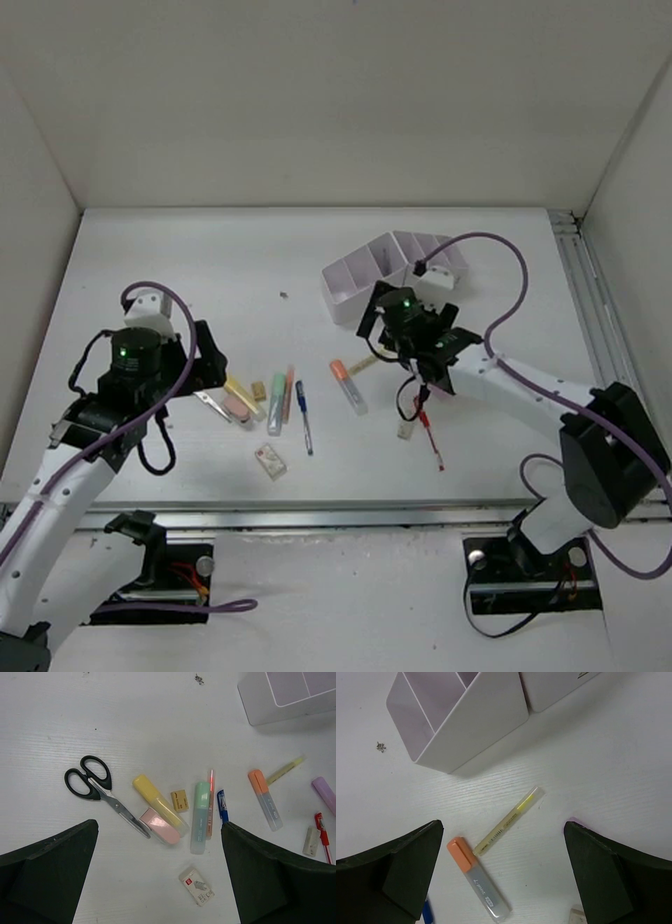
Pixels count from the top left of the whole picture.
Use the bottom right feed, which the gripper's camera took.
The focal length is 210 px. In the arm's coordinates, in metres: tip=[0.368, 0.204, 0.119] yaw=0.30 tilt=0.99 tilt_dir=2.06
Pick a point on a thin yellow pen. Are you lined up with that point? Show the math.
Thin yellow pen: pixel (507, 821)
Going straight down, the gripper lands at: (529, 823)
Error right in the picture ≈ -0.027 m
Error up in the picture ≈ 0.001 m
Picture right, in the arm's axes = (cos(yaw), sin(yaw)) = (cos(0.30), sin(0.30)) = (0.955, 0.296)
Picture up, in the arm's axes = (-sin(yaw), cos(yaw)) = (-0.296, 0.955)
Move = error right * picture right + error up * picture up = -0.027 * (0.955, 0.296) + 0.001 * (-0.296, 0.955) = (-0.026, -0.007) m
Target = tip + move = (0.368, 0.204) + (-0.026, -0.007) = (0.342, 0.197) m
Length of the move = sqrt((-0.026)^2 + (-0.007)^2) = 0.027 m
Lined up (within 0.02 m)? 0.027 >= 0.02, so no
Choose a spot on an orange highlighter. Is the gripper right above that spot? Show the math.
Orange highlighter: pixel (478, 879)
Going straight down, the gripper lands at: (529, 823)
Error right in the picture ≈ -0.065 m
Error up in the picture ≈ -0.070 m
Picture right, in the arm's axes = (cos(yaw), sin(yaw)) = (cos(0.30), sin(0.30)) = (0.955, 0.296)
Picture up, in the arm's axes = (-sin(yaw), cos(yaw)) = (-0.296, 0.955)
Move = error right * picture right + error up * picture up = -0.065 * (0.955, 0.296) + (-0.070) * (-0.296, 0.955) = (-0.041, -0.086) m
Target = tip + move = (0.368, 0.204) + (-0.041, -0.086) = (0.327, 0.118) m
Length of the move = sqrt((-0.041)^2 + (-0.086)^2) = 0.095 m
Lined up (within 0.02 m)? 0.095 >= 0.02, so no
